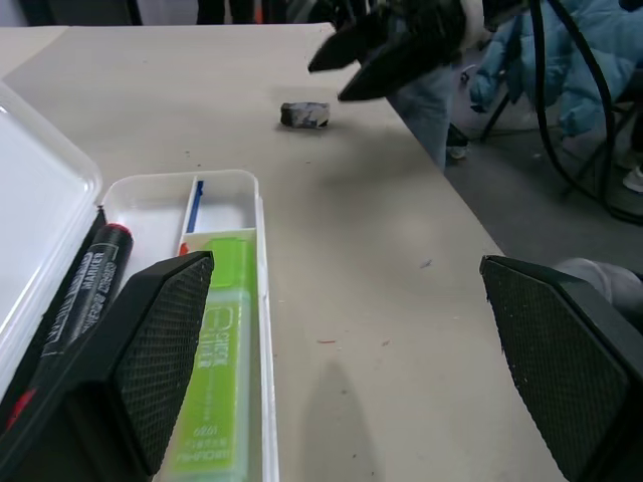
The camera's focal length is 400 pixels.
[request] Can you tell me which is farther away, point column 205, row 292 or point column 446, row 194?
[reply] point column 446, row 194
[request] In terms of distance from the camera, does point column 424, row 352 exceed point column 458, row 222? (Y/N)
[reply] N
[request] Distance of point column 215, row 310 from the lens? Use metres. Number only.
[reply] 0.163
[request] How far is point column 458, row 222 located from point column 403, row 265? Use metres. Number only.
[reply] 0.059
